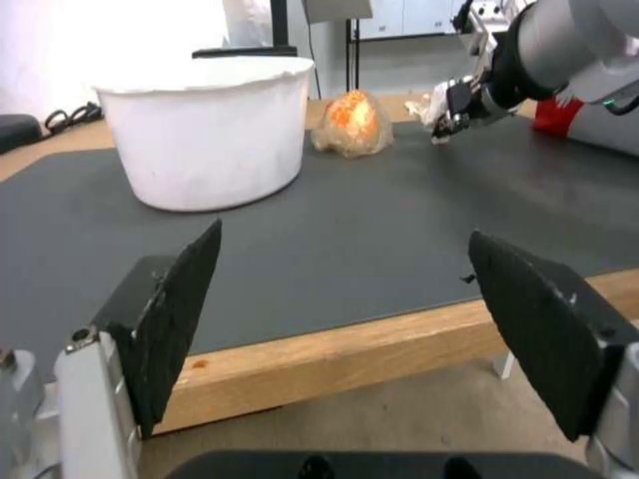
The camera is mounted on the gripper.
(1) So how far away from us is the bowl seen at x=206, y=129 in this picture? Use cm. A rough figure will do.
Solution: 27
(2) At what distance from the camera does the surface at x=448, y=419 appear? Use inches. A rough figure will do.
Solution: 40
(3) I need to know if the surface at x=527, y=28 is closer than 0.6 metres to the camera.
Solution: yep
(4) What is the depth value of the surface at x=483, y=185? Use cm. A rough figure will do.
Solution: 34
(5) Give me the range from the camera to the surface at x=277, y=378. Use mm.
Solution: 183
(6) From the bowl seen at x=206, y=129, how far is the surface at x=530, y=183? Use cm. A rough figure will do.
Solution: 33
